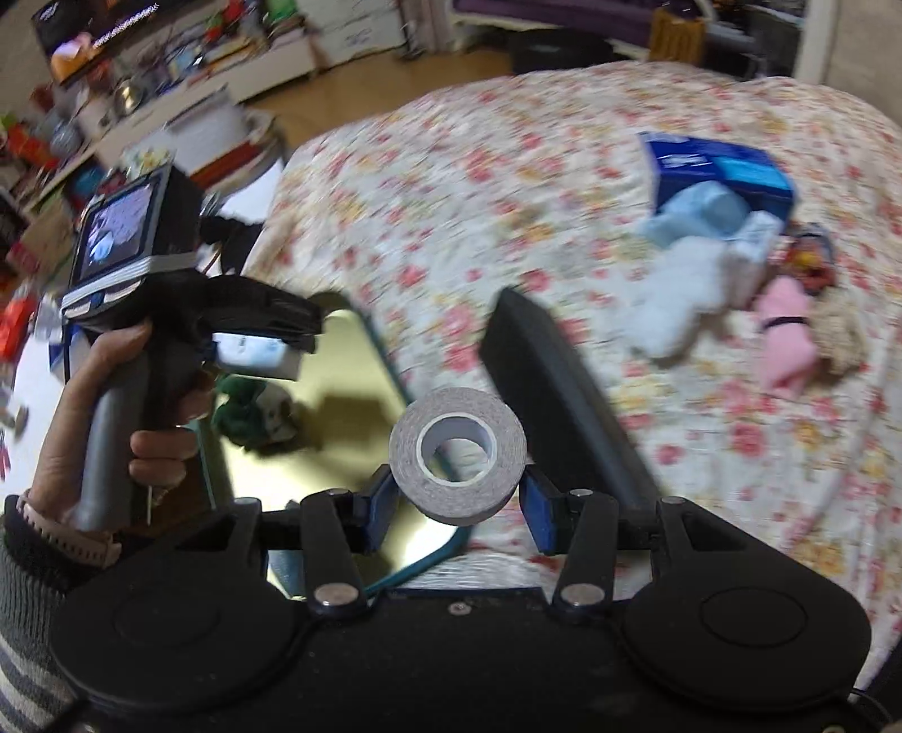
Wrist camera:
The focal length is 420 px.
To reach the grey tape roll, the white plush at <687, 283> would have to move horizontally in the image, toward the left.
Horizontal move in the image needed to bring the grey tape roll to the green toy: left.
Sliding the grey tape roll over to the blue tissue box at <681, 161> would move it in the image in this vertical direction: up.
